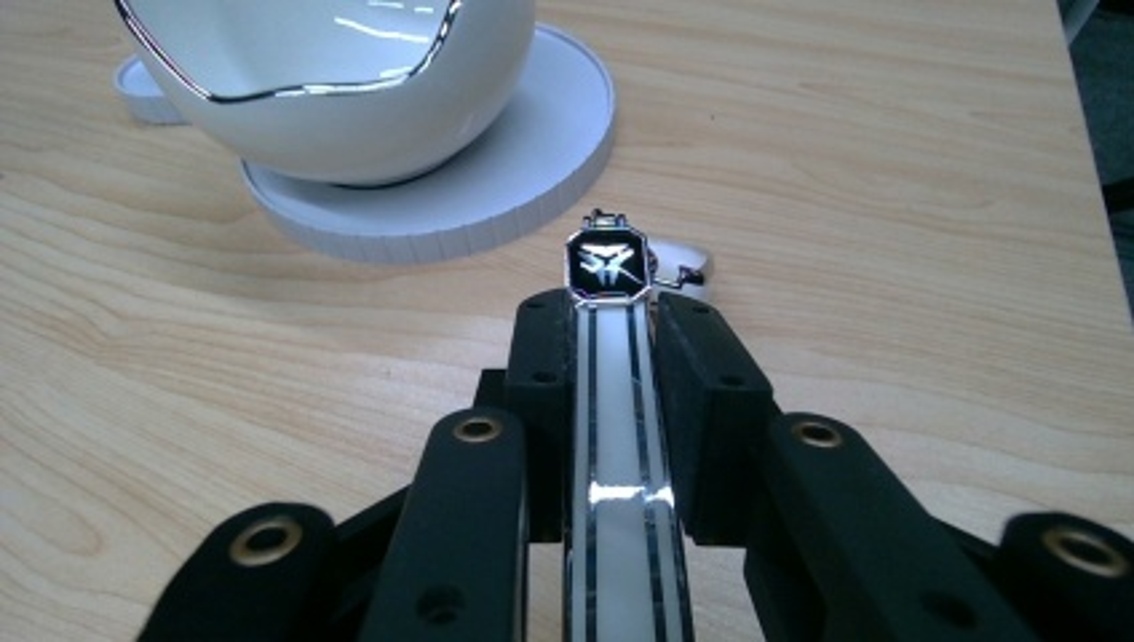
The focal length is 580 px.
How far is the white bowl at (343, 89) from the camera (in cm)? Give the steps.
Real size: about 10.9 cm
Edge pixels: (164, 92), (509, 92)
Size in the image = 509 - 164 = 345 px
Depth = focal length * real size / size in the image = 580 * 10.9 / 345 = 18.3 cm
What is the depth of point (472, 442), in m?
0.069
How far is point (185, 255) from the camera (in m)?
0.233
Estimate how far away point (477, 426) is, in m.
0.073
